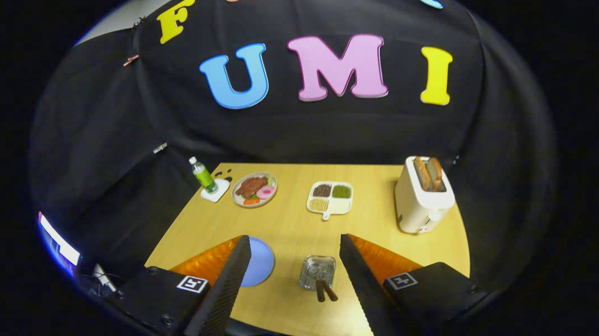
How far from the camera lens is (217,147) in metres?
0.984

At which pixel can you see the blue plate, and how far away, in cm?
(259, 261), 46.0 cm

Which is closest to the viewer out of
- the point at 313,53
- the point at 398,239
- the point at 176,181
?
the point at 398,239

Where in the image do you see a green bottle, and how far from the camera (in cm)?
(203, 175), 71.2 cm

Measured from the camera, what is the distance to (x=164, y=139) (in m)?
0.907

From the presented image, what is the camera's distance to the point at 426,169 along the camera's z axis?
44.0 centimetres

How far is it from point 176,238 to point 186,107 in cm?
75.6

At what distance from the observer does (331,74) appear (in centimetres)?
60.5

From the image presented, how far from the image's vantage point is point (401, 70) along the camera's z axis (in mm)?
522

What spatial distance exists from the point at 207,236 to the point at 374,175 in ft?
2.318

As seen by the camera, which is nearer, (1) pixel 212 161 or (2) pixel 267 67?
(2) pixel 267 67

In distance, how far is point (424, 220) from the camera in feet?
1.239

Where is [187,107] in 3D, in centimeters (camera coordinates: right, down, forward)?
(-59.9, -37.9, 80.3)

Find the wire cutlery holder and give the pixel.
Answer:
[317,271]

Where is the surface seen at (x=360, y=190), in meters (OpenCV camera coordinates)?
(0.230, 0.095, 0.655)

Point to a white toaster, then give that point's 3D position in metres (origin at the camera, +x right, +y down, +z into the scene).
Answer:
(423,194), at (0.307, 0.075, 0.372)

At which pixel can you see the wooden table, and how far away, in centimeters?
[291, 223], 57.8 centimeters

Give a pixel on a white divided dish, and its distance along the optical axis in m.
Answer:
(330,197), 0.634 m

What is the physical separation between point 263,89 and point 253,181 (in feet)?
1.482

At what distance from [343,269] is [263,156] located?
73.6 centimetres

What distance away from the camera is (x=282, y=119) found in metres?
0.782

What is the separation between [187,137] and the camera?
95.5 centimetres

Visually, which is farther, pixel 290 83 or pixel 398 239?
pixel 290 83
